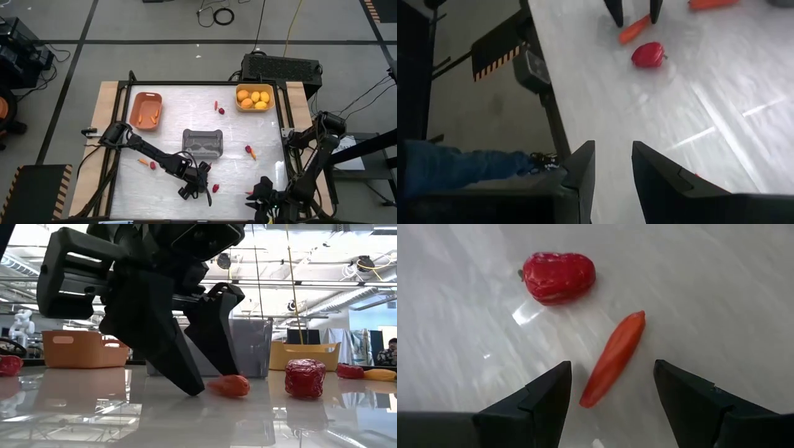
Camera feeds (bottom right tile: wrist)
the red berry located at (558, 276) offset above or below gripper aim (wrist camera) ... 49 millimeters up
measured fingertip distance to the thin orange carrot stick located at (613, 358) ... 10 millimeters
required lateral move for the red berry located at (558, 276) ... left
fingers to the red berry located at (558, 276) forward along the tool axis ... 12 millimeters
